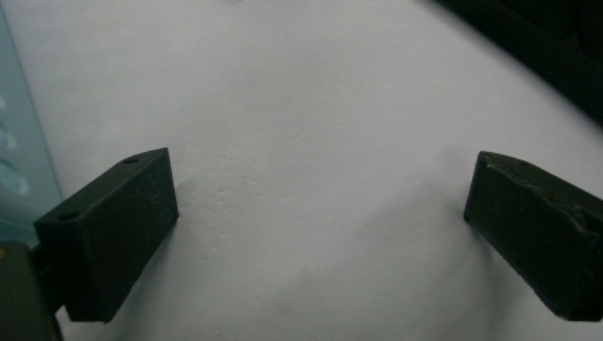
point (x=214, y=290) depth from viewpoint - 3.4 inches.
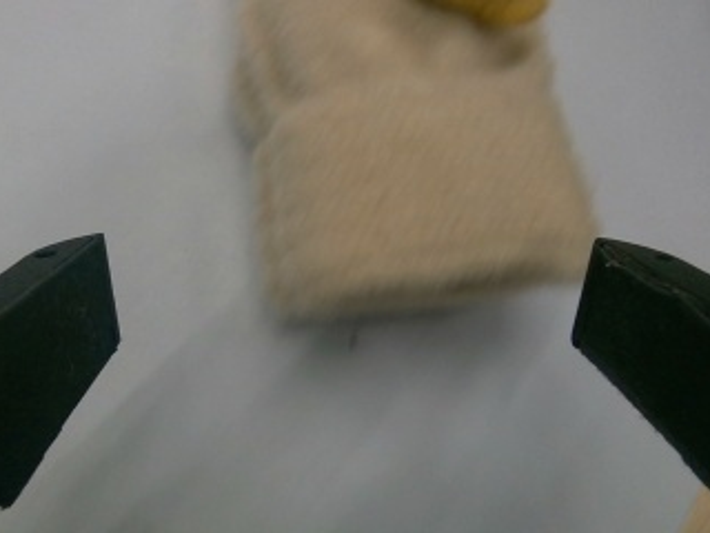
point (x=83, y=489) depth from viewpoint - 4.3 inches.
